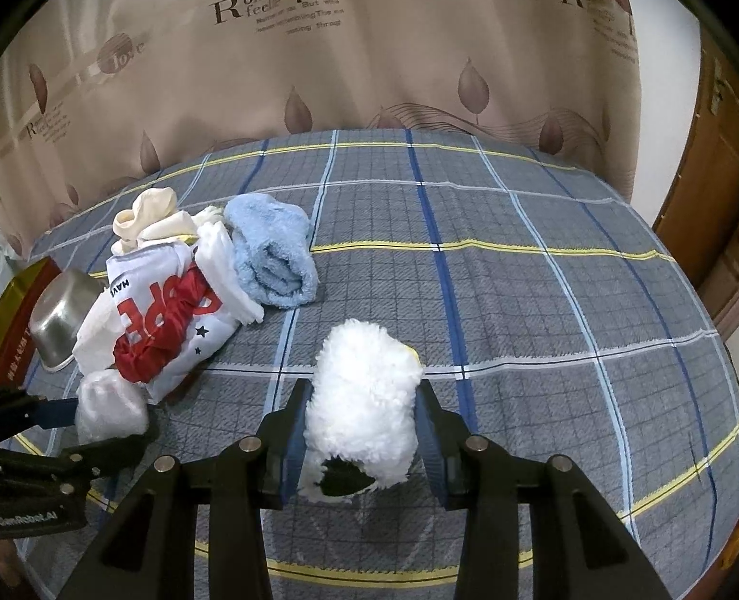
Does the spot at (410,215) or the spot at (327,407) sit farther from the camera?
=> the spot at (410,215)
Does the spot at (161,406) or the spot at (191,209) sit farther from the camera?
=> the spot at (191,209)
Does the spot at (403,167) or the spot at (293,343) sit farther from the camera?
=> the spot at (403,167)
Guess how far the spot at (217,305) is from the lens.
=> approx. 0.178 m
